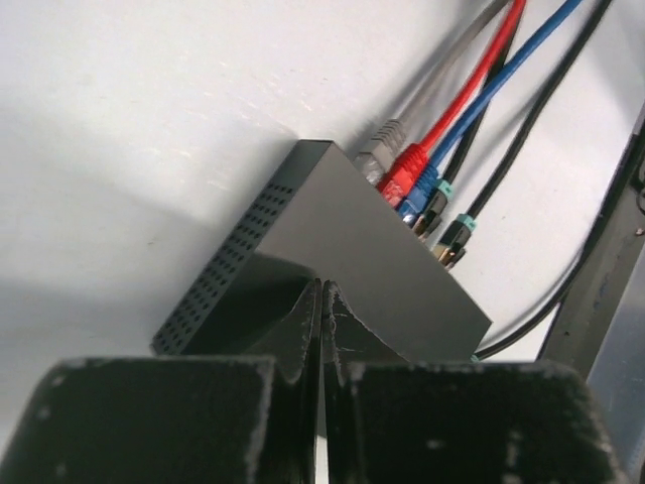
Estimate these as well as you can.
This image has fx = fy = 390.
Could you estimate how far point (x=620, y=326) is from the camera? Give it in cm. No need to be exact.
About 44 cm.
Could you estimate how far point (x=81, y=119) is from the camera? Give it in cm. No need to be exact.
About 12 cm.
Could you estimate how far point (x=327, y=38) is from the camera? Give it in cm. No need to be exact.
About 16 cm.
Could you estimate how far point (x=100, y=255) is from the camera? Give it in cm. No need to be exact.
About 13 cm.
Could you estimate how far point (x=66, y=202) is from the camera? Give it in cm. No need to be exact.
About 12 cm.
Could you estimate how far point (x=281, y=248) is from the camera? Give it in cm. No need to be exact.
About 14 cm.
